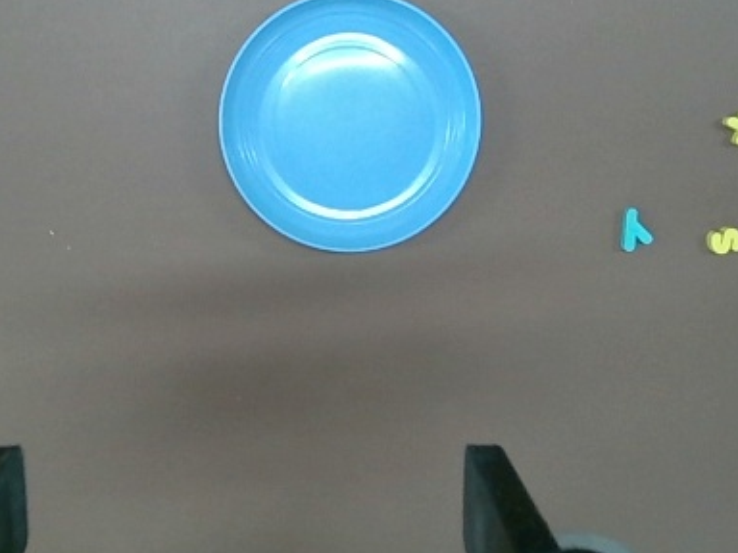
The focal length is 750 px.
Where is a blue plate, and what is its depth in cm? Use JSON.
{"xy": [350, 100], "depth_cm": 57.7}
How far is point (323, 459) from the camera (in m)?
0.61
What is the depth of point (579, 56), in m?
0.58
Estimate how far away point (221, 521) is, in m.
0.62
